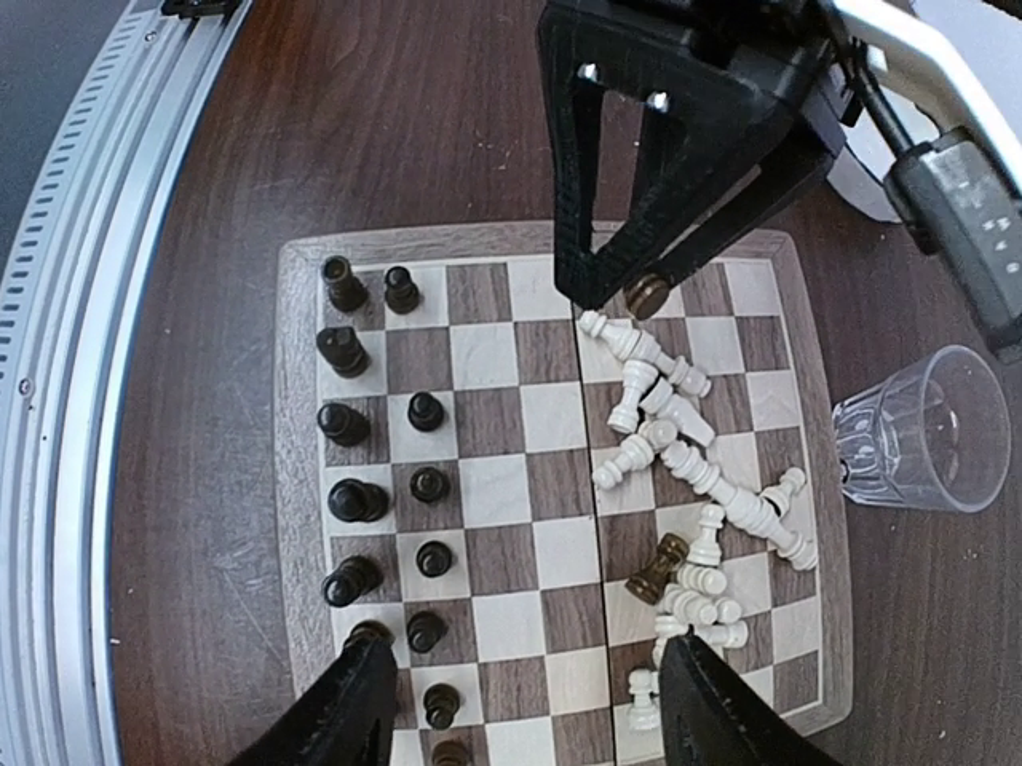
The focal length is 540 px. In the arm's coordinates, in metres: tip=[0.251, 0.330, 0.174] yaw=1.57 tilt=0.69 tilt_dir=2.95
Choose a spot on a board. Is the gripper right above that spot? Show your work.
Board: pixel (545, 642)
Spot straight below the gripper: (479, 587)
Gap right in the image ≈ 0.028 m
Gap up in the image ≈ -0.026 m
Image right, in the arm's axes = (cos(yaw), sin(yaw)) = (cos(1.57), sin(1.57)) = (0.001, 1.000)
Image up, in the arm's axes = (-sin(yaw), cos(yaw)) = (-1.000, 0.001)
Move = gap right · image right + gap up · image up = 0.028 · (0.001, 1.000) + (-0.026) · (-1.000, 0.001) = (0.026, 0.028) m
Goal = tip + move = (0.251, 0.330) + (0.026, 0.028) = (0.277, 0.358) m
Distance to move = √(0.026² + 0.028²) = 0.038 m
Lined up (within 0.02 m)? 0.038 ≥ 0.02, so no
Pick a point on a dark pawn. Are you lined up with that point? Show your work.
Dark pawn: pixel (403, 291)
Spot straight below the gripper: (479, 587)
Gap right in the image ≈ -0.035 m
Gap up in the image ≈ 0.125 m
Image right, in the arm's axes = (cos(yaw), sin(yaw)) = (cos(1.57), sin(1.57)) = (0.001, 1.000)
Image up, in the arm's axes = (-sin(yaw), cos(yaw)) = (-1.000, 0.001)
Move = gap right · image right + gap up · image up = -0.035 · (0.001, 1.000) + 0.125 · (-1.000, 0.001) = (-0.125, -0.035) m
Goal = tip + move = (0.251, 0.330) + (-0.125, -0.035) = (0.126, 0.295) m
Distance to move = √((-0.125)² + (-0.035)²) = 0.130 m
Lined up (within 0.02 m)? 0.130 ≥ 0.02, so no
